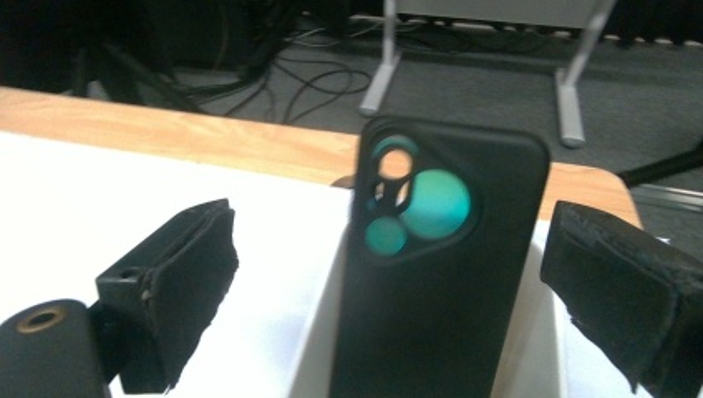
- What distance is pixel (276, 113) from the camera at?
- About 145.9 cm
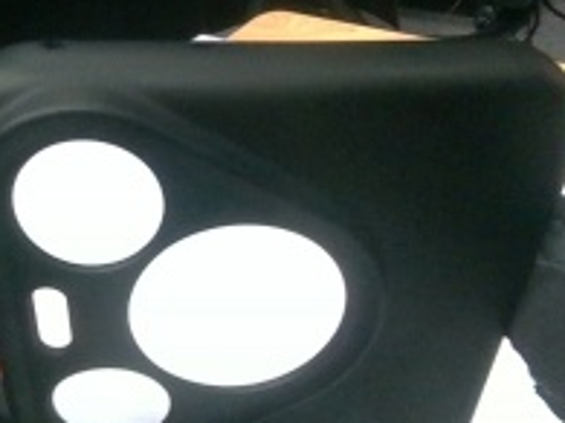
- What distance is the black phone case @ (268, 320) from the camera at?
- About 8.4 cm
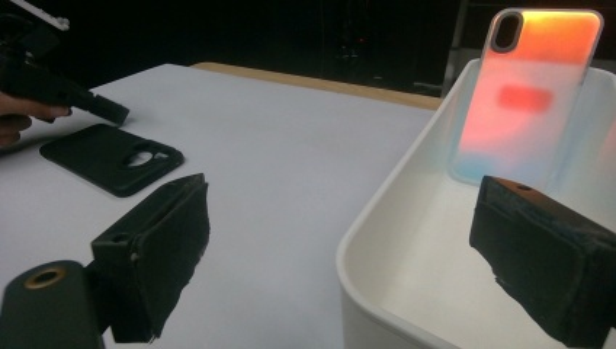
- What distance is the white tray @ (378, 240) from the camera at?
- About 14.2 cm
